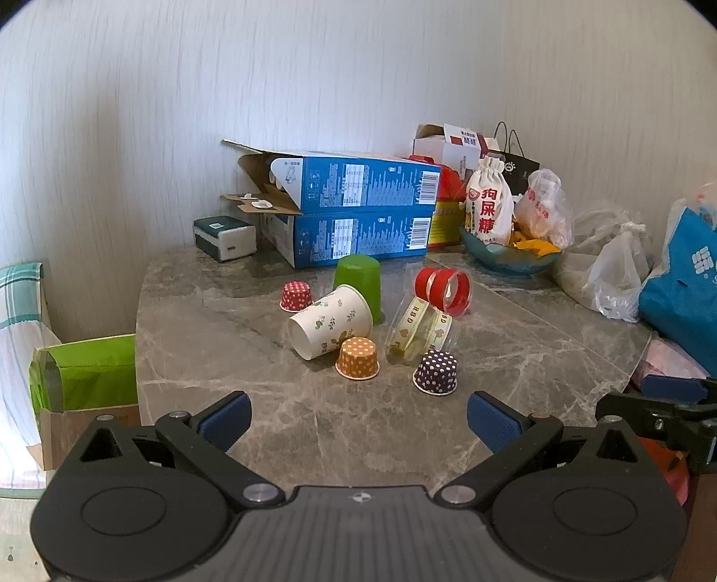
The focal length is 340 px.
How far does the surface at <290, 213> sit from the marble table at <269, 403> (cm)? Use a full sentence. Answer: The straight-line distance between the marble table at <269, 403> and the surface at <290, 213> is 34.5 centimeters.
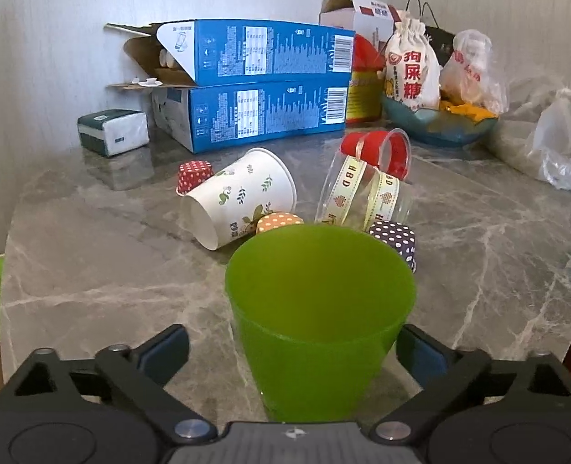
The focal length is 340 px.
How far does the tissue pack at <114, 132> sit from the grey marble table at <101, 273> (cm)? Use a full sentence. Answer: The straight-line distance between the grey marble table at <101, 273> and the tissue pack at <114, 132> is 33.5 centimeters.
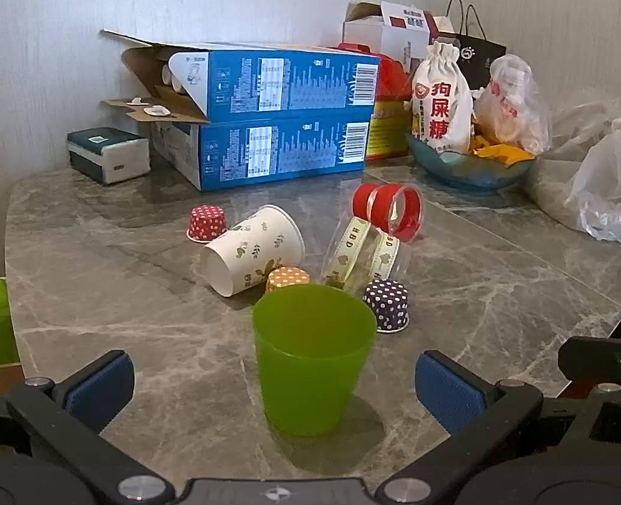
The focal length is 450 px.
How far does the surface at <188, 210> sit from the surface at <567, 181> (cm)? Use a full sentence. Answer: The straight-line distance between the surface at <567, 181> and the surface at <188, 210> is 59.8 centimeters.
